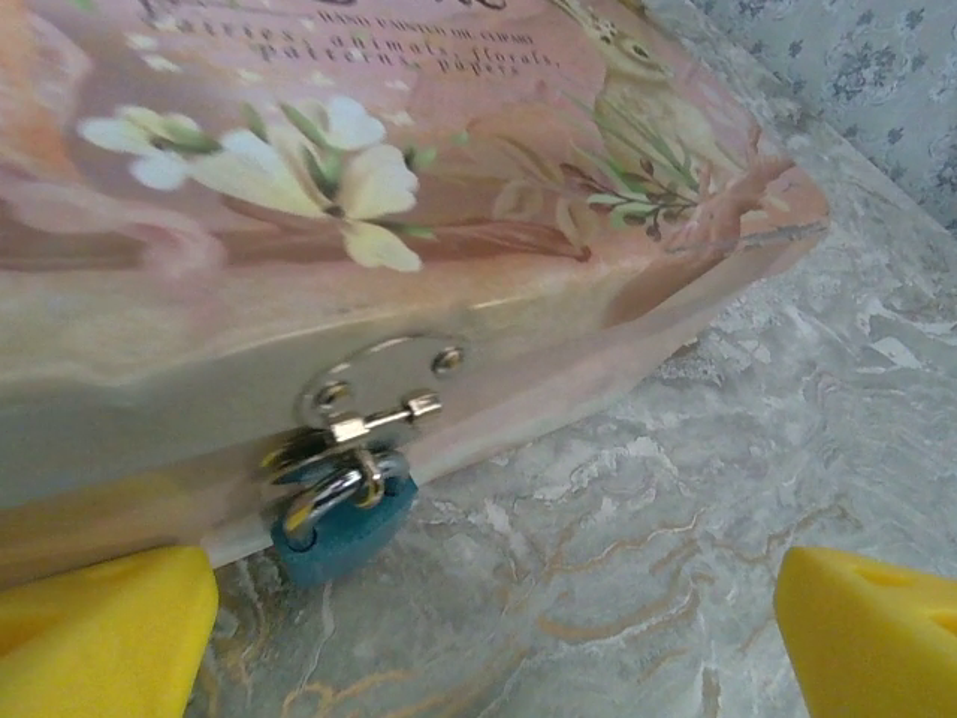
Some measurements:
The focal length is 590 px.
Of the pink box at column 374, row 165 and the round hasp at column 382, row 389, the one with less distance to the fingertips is the round hasp.
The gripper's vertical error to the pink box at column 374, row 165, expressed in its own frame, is 6.2 cm up.
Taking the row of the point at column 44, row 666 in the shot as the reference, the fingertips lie above it.
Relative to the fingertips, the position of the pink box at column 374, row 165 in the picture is higher.
